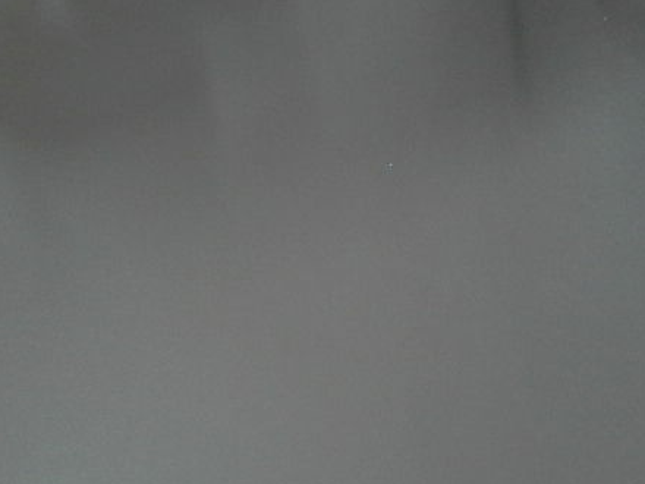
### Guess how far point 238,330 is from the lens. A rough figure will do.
The depth is 35 cm.

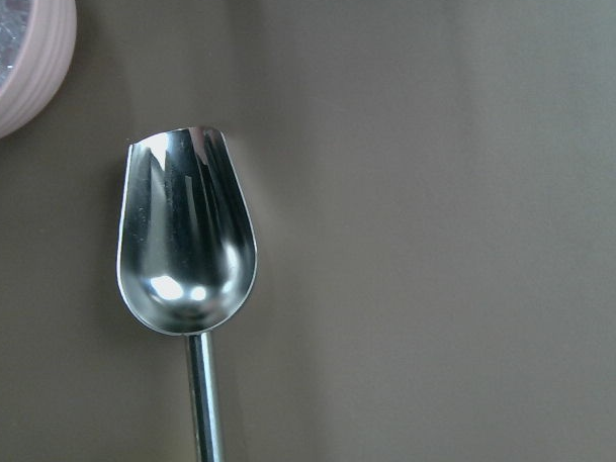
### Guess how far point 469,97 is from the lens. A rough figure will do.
The depth is 33 cm.

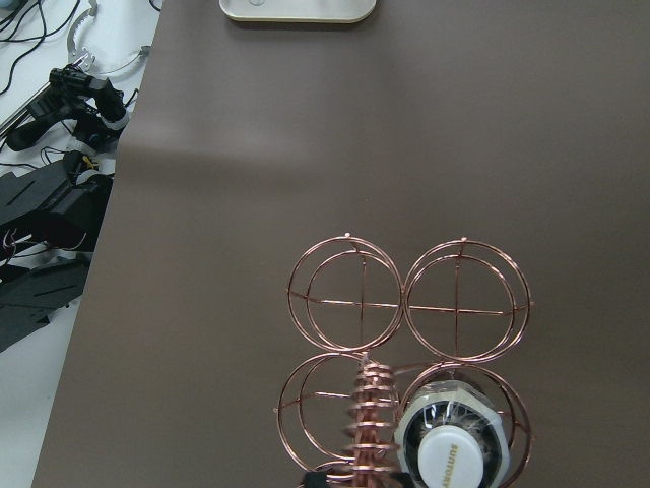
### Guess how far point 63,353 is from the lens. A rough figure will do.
The depth is 72 cm.

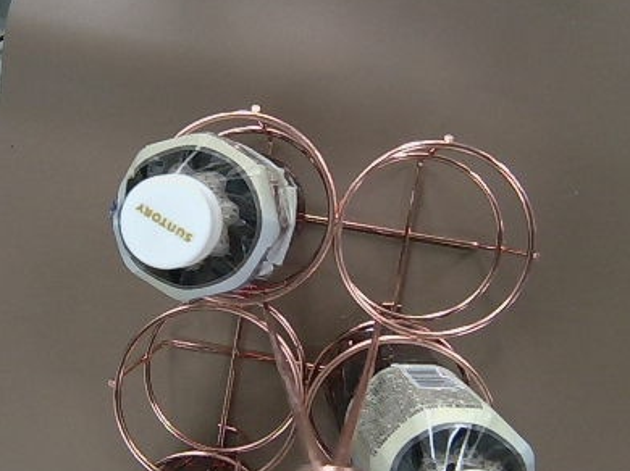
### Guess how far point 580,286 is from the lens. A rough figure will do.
The depth is 45 cm.

